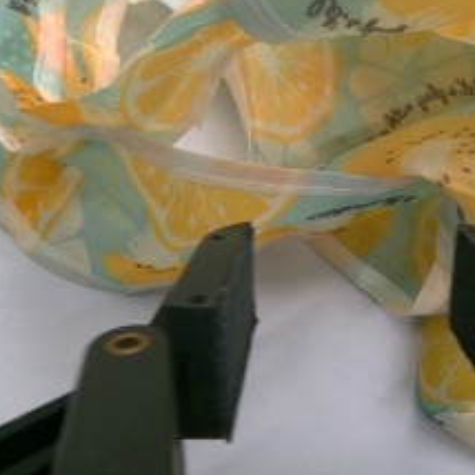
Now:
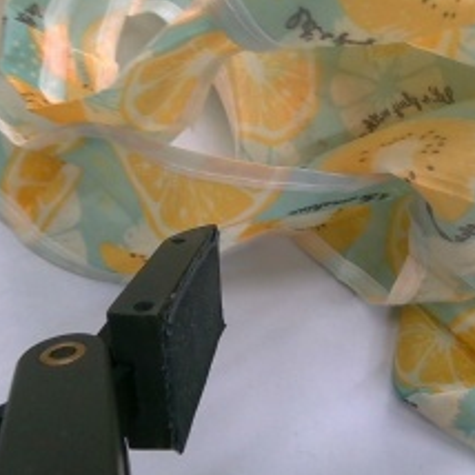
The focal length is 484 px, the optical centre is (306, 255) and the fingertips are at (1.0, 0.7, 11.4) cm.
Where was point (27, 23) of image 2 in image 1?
[20, 11]
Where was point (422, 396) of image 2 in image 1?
[451, 415]
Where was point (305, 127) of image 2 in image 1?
[322, 122]
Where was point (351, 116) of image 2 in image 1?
[372, 111]
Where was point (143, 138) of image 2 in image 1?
[146, 140]
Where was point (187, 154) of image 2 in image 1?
[194, 156]
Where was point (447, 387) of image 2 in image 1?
out of view
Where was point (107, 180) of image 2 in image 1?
[111, 185]
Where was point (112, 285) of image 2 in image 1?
[117, 296]
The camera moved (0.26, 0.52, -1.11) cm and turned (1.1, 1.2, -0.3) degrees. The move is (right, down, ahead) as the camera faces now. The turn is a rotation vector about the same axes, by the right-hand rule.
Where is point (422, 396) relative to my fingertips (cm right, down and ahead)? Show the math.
Same point in image 1: (451, 415)
Lens distortion: small
Corrected for the turn = (451, 415) rotated by (-1.1, -1.2, 0.3) degrees = (440, 425)
Disparity in y = 425 - 396 = 29 px
Pixels from centre = 425 - 255 = 170 px
Depth = (focal length * move down - pixels from centre * move ahead) / disparity = (484 * 0.52 - 170 * (-1.11)) / 29 = (251.68 - (-188.7)) / 29 = 440.38 / 29 = 15.2 cm
Right of the camera = (x - centre x) * depth / focal length = (422 - 306) * 15.2 / 484 = 3.6 cm
Down from the camera = (y - centre y) * depth / focal length = (396 - 255) * 15.2 / 484 = 4.4 cm
Offset = (right, down, depth) - fingertips = (3.6, 4.4, 15.2) - (1.0, 0.7, 11.4) = (2.6, 3.7, 3.8) cm
Between the fingers? no
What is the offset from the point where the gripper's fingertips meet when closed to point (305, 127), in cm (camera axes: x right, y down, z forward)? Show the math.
Same point in image 1: (322, 122)
Lens distortion: small
Corrected for the turn = (322, 122) rotated by (-1.1, -1.2, 0.3) degrees = (312, 132)
Disparity in x = 312 - 305 = 7 px, too small to triangulate
Depth by eye ≈ 17.4 cm
Right of the camera = (x - centre x) * depth / focal length = (305 - 306) * 17.4 / 484 = 0.0 cm
Down from the camera = (y - centre y) * depth / focal length = (127 - 255) * 17.4 / 484 = -4.6 cm
Offset = (right, down, depth) - fingertips = (0.0, -4.6, 17.4) - (1.0, 0.7, 11.4) = (-1.0, -5.3, 6.0) cm
Between the fingers? no
